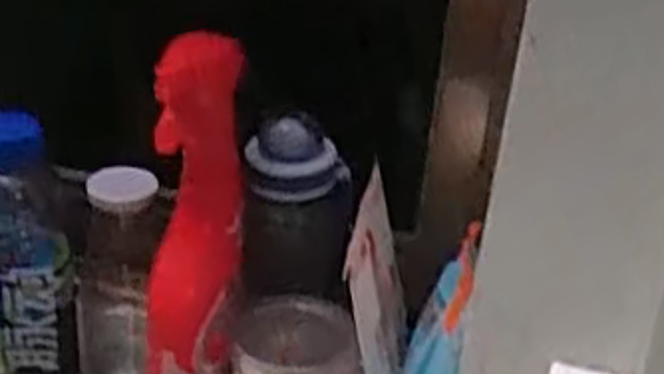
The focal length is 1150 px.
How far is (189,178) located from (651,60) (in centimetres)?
28.4

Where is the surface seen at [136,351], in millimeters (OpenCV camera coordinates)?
(-148, 124, 861)

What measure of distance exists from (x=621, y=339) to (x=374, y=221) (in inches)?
7.02

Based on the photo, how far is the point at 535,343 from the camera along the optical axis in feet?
2.078

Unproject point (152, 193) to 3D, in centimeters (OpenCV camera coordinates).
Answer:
(-12.1, 0.5, 77.2)

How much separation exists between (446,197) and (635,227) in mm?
284

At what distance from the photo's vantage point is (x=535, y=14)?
53.5 centimetres

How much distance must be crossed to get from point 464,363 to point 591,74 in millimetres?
189

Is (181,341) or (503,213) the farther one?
(181,341)

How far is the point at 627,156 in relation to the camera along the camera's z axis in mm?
573

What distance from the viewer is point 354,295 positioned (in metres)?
0.704

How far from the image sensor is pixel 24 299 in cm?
74.6

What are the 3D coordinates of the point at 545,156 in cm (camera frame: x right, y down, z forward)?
(10.4, -1.5, 58.3)

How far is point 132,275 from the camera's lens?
0.857 metres

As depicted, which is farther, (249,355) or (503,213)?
(249,355)

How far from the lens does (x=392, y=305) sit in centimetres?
76.6

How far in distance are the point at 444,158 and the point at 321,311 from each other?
16.3 cm

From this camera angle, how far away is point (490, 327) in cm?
63.8

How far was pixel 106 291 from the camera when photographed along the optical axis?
34.39 inches
